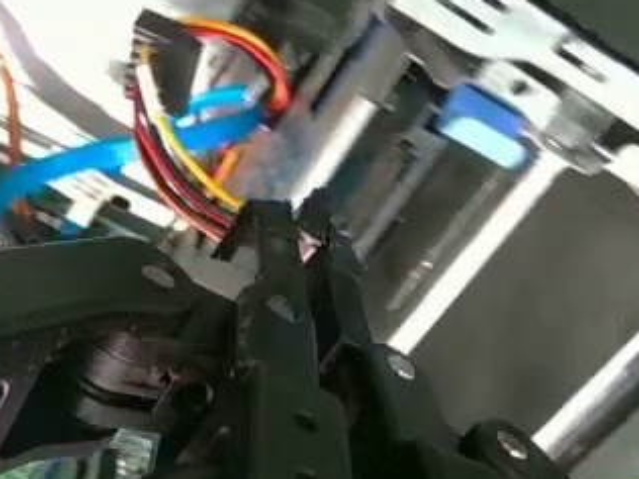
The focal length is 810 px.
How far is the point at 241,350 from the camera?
0.102 metres

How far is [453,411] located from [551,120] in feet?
0.409

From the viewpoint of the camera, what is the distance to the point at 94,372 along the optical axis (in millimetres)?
104

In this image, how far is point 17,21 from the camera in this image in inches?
11.52

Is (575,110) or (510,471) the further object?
(575,110)

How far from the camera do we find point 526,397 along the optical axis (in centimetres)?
22.9

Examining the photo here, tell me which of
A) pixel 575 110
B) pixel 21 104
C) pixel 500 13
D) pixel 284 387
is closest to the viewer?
pixel 284 387

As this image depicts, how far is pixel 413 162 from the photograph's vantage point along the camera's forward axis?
0.171 m

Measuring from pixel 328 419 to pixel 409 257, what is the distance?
9.4 centimetres

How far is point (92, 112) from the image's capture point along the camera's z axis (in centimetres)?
31.3

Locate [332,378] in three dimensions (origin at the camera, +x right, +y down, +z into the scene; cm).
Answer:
(0.2, 2.3, 13.0)

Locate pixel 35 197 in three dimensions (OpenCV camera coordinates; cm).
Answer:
(-10.1, -1.5, 27.9)

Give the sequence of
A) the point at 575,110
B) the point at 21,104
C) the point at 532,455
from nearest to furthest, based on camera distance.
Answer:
the point at 532,455, the point at 575,110, the point at 21,104

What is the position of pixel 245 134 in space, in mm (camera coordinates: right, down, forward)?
(-20, -28, 221)

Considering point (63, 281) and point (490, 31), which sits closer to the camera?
point (63, 281)

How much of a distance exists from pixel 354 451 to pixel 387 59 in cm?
9.1

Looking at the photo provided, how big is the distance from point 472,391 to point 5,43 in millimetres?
209

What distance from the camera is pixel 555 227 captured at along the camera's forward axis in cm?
26.0

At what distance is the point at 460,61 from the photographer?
0.164 meters

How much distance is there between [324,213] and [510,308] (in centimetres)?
11.7

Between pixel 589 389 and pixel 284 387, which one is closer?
pixel 284 387

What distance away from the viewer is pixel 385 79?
171 mm

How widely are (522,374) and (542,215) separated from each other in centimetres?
5.7
